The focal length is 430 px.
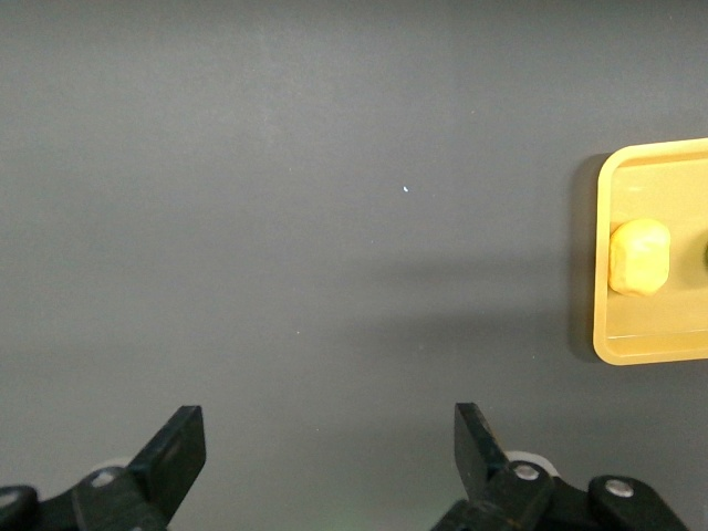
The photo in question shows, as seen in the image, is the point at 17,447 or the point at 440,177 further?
the point at 17,447

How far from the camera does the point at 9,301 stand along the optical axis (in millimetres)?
550

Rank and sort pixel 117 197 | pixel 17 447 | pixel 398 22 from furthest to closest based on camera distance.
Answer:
pixel 17 447
pixel 117 197
pixel 398 22

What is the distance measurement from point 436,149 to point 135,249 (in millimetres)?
386

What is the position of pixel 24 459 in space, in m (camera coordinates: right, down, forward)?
(-0.472, 0.269, 0.604)

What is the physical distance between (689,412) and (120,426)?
2.528 feet

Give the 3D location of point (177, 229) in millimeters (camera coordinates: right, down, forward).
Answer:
(-220, -50, 524)

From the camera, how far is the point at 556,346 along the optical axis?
1.797 ft

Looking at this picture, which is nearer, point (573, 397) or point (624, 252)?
point (624, 252)

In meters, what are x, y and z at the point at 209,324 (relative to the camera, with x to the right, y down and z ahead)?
(-0.190, 0.070, 0.551)

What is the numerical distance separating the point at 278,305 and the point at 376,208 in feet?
0.570

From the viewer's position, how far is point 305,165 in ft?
1.651

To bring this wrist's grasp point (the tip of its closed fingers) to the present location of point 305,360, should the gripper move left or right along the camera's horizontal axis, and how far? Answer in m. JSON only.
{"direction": "left", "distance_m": 0.057}

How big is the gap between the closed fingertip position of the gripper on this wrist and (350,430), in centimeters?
44.6

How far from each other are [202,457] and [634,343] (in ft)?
1.823

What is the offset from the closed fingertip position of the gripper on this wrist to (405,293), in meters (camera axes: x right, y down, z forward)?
(0.070, -0.033, 0.372)

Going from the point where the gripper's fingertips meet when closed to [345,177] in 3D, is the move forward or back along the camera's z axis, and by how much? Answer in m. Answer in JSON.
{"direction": "forward", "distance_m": 0.341}

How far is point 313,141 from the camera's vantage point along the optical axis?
49.7cm

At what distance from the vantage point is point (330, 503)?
0.609 meters

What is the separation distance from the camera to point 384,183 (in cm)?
50.6

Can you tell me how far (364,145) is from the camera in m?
0.496

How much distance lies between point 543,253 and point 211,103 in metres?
0.431

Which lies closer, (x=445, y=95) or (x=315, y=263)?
(x=445, y=95)

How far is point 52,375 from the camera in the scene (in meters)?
0.573

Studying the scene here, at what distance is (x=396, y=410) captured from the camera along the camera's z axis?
573mm

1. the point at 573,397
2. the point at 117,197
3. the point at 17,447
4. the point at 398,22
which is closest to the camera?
the point at 398,22

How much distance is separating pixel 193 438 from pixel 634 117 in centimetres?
55.3
